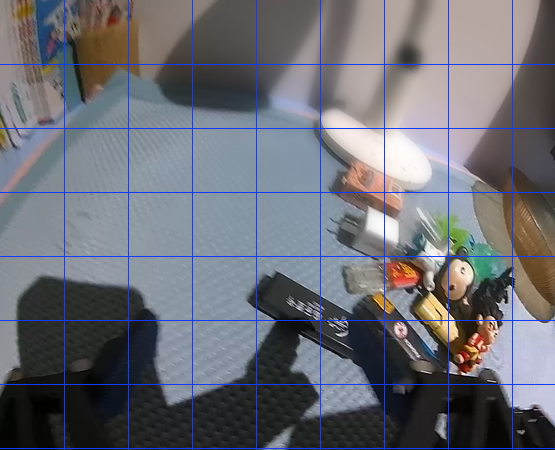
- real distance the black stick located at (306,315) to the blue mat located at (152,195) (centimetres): 14.1
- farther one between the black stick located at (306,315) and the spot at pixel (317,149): spot at pixel (317,149)
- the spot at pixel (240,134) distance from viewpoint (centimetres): 25.6
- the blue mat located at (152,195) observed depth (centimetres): 18.2
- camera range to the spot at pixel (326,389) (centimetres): 12.3
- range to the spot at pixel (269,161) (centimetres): 23.7
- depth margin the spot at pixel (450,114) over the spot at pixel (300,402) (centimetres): 21.6
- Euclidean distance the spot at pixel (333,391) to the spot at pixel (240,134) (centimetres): 24.1
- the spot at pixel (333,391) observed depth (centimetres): 12.2
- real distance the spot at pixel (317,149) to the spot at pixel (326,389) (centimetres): 22.6
